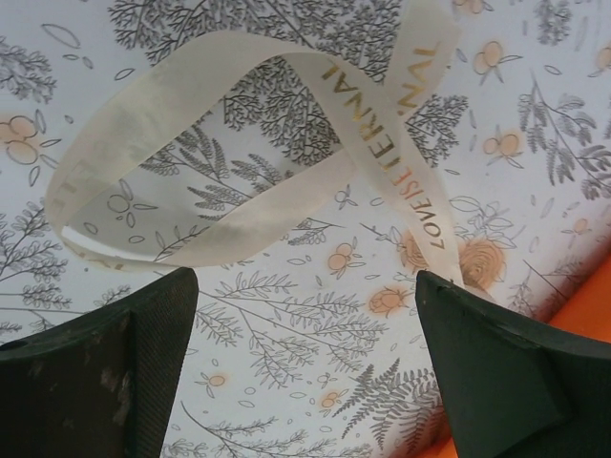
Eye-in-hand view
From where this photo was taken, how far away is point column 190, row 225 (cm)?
16.8
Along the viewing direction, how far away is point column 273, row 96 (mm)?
152
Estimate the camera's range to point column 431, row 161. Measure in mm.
185
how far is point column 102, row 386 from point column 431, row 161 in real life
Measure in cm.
16.4
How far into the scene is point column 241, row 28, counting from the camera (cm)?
13.9
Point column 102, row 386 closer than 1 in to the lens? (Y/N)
N
